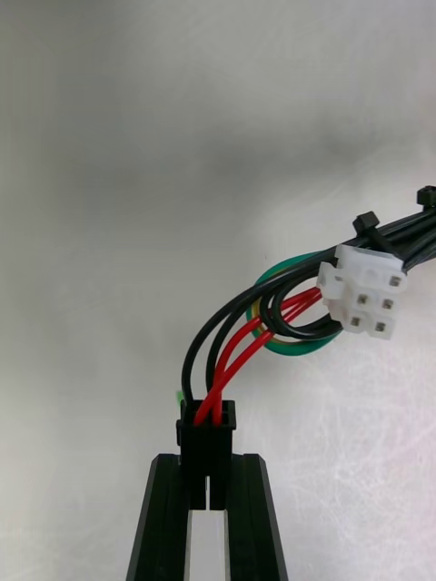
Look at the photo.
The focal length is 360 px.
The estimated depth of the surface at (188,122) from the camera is 5.0 inches.
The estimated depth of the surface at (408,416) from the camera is 5.6 inches.
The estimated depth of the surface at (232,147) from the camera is 5.0 inches.
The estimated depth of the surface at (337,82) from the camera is 4.9 inches.
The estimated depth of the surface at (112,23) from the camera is 4.8 inches.
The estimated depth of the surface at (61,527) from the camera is 5.9 inches.
